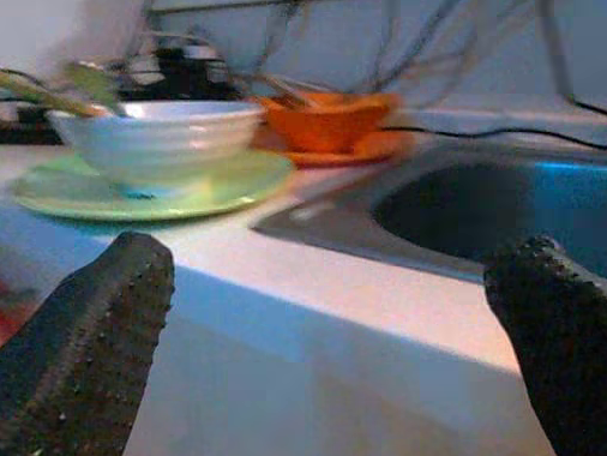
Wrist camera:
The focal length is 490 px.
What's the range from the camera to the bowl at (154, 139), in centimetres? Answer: 32.1 centimeters
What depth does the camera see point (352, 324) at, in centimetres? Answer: 21.8 centimeters
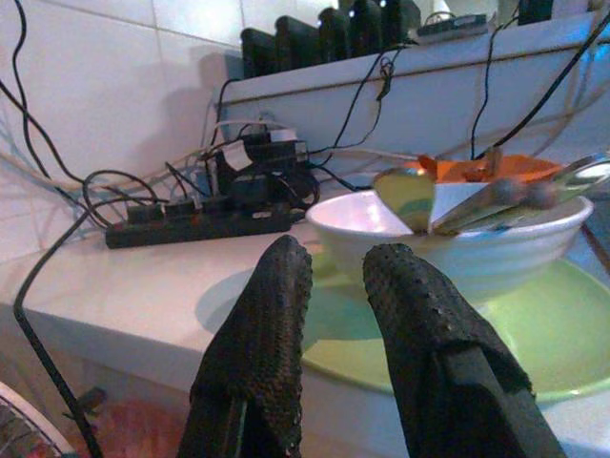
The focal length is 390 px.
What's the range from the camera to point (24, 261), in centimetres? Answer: 48.9 centimeters
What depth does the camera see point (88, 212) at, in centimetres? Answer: 50.6 centimeters
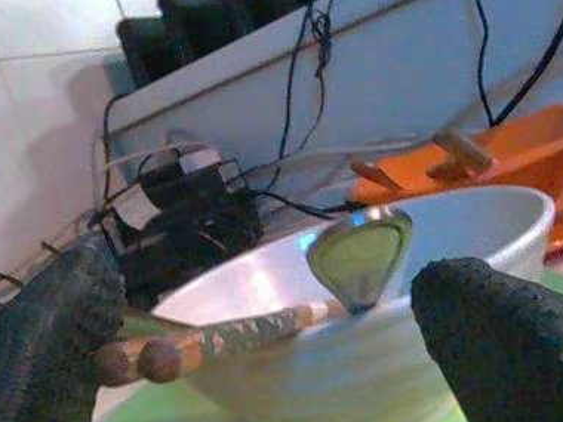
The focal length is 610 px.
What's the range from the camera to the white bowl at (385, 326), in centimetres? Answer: 16.4 centimeters
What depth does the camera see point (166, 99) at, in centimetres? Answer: 79.7 centimeters
